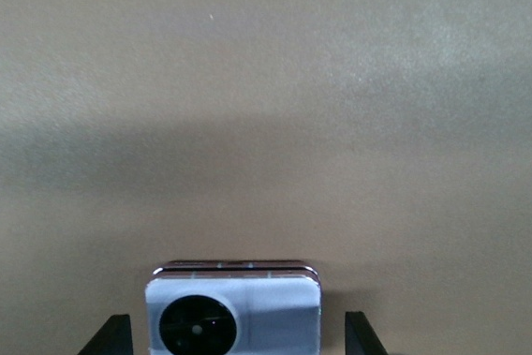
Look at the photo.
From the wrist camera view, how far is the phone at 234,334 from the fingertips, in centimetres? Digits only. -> 1.5
